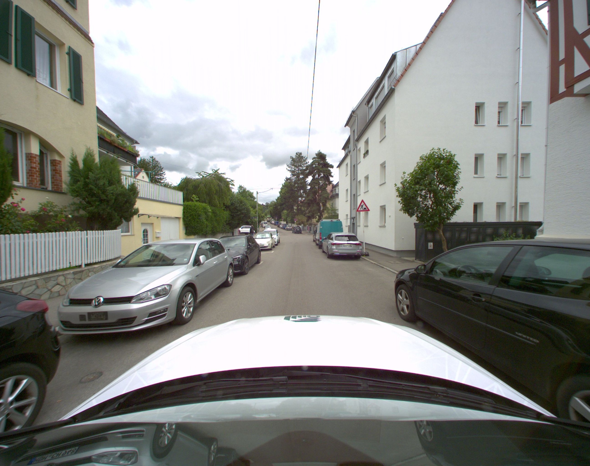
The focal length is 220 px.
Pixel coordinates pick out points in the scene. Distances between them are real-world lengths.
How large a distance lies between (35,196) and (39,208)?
333 millimetres

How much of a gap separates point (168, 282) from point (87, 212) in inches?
253

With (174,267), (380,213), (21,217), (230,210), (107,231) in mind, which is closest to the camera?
(174,267)

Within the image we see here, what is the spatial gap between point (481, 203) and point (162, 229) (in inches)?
736

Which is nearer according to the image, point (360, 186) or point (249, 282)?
point (249, 282)

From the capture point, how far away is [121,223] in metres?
8.02

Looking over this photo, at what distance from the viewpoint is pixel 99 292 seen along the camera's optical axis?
3214 millimetres

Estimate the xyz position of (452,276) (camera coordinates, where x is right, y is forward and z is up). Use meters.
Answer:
(1.96, 2.82, -0.56)

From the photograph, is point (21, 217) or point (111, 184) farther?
point (111, 184)

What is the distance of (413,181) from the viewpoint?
30.5ft

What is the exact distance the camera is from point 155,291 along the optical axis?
338 centimetres

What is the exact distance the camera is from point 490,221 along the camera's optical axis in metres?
10.5

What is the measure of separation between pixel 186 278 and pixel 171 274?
0.27 meters

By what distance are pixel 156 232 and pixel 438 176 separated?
14245 mm

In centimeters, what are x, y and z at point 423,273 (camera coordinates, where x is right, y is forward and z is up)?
(193, 342, -63)

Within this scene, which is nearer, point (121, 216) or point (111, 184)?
point (111, 184)

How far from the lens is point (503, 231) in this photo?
33.9 feet

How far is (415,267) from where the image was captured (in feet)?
11.1

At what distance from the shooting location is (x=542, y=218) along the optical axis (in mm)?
5056

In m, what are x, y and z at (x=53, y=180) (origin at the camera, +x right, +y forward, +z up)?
(-7.98, 7.18, 1.66)

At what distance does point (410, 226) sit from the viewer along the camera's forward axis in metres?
12.4

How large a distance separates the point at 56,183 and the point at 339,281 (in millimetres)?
9618

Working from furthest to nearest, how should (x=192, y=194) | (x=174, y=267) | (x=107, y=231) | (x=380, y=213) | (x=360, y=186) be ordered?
(x=360, y=186) → (x=192, y=194) → (x=380, y=213) → (x=107, y=231) → (x=174, y=267)
